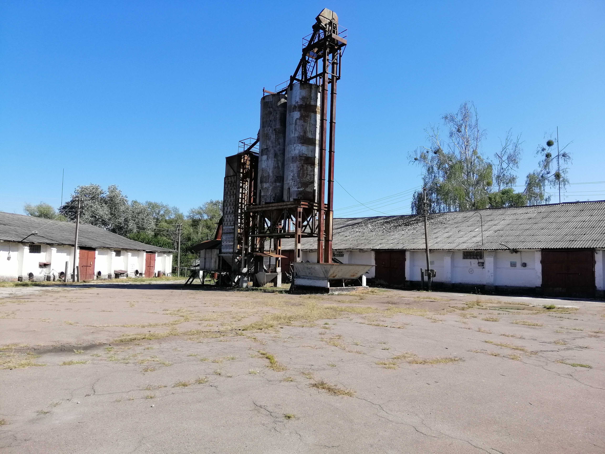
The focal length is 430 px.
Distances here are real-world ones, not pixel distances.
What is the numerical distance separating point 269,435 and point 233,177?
26.7 meters

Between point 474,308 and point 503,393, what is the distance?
12.6 meters

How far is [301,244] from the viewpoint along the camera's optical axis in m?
41.7

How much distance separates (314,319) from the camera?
1290cm

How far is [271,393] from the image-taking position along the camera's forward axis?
217 inches

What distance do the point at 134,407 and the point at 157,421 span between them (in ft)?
1.83

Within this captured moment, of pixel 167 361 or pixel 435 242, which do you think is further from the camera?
pixel 435 242

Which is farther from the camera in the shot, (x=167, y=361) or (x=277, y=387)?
(x=167, y=361)

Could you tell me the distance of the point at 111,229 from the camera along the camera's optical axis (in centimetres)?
6331

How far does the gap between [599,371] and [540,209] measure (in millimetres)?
27925

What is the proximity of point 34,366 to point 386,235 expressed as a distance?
32.1 m

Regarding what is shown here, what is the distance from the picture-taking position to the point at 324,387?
18.9 ft

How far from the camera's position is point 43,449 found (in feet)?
12.5

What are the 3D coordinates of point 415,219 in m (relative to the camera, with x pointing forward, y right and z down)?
(38.12, 10.05, -0.70)

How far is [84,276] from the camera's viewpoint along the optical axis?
36719 millimetres

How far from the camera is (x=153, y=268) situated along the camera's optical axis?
150ft

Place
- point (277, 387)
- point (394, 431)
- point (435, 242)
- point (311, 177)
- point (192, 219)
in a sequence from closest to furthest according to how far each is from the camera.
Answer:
point (394, 431)
point (277, 387)
point (311, 177)
point (435, 242)
point (192, 219)

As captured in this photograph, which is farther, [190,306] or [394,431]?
[190,306]

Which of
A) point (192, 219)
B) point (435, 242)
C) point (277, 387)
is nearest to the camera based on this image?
point (277, 387)

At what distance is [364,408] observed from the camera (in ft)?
16.5

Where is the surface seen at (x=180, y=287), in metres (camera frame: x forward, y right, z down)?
(29.62, -8.46, 4.19)

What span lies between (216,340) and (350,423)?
503 centimetres

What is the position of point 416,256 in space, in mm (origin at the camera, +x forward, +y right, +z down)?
(32531, 8677, 2273)
